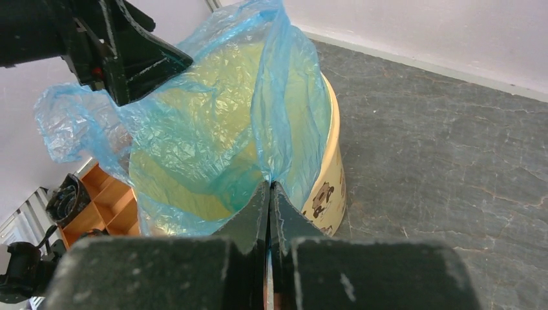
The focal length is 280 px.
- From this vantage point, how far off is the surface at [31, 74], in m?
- That's 0.624 m.
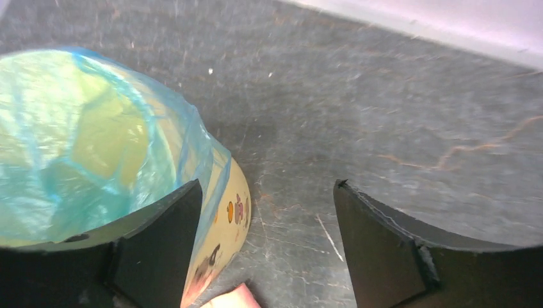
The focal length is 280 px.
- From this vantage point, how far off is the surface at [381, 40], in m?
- That's 0.401 m.
